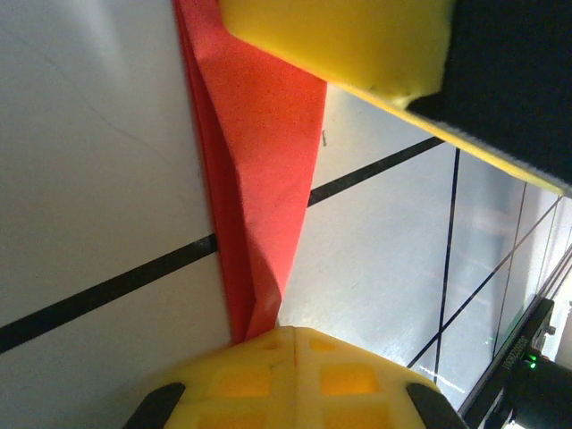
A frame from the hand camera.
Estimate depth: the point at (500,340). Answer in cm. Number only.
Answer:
27.7
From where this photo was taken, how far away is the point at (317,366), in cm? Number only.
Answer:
7.1
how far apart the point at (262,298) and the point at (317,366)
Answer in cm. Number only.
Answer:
2.0
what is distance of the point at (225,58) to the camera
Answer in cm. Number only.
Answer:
6.1
